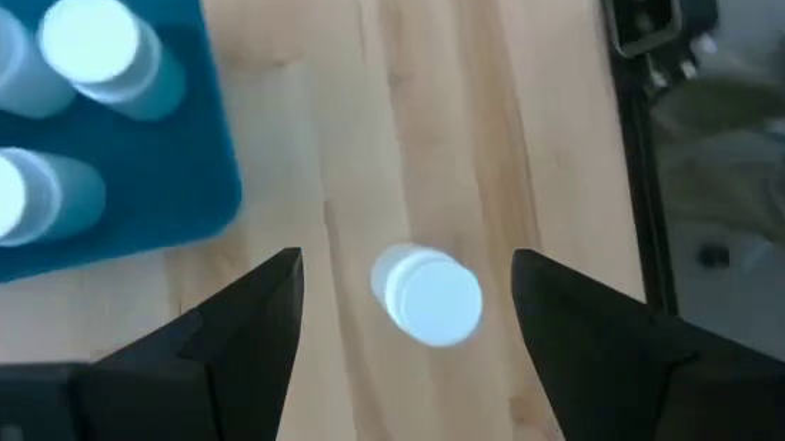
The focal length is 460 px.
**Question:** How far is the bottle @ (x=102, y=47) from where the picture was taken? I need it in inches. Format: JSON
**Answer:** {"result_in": 7.0}

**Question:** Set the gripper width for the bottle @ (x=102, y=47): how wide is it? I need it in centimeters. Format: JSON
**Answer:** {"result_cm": 3.7}

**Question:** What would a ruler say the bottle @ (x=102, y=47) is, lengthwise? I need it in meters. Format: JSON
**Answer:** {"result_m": 0.077}

